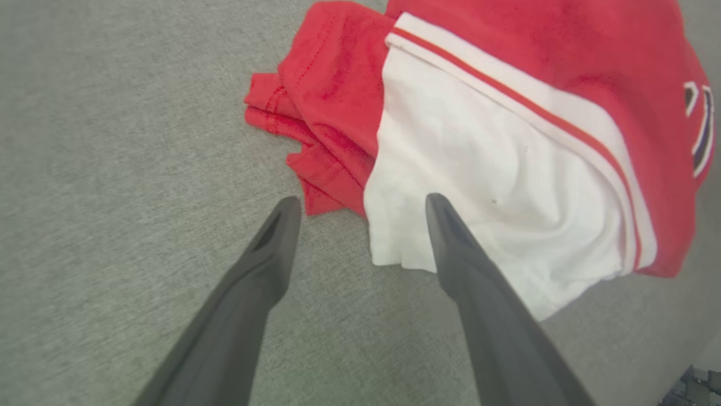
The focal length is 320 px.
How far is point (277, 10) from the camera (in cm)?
20.9
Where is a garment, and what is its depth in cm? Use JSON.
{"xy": [550, 108], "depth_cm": 12.9}
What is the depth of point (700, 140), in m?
0.127
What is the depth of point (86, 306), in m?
0.126
